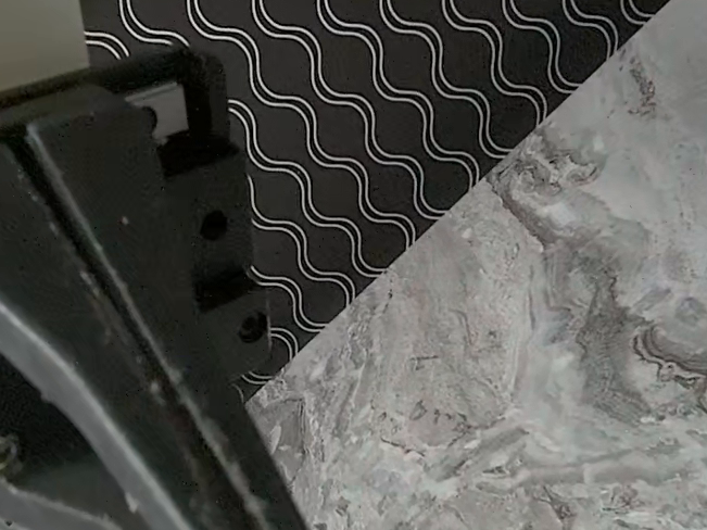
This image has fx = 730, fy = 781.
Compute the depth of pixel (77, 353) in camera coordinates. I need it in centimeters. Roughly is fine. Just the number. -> 9
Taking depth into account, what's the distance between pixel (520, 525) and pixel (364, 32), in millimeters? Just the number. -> 418
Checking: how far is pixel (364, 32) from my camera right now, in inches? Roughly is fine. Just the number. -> 27
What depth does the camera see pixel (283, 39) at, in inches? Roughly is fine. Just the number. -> 26
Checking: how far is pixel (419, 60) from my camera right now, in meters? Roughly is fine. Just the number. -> 0.70
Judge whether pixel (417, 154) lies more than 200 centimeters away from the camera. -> no
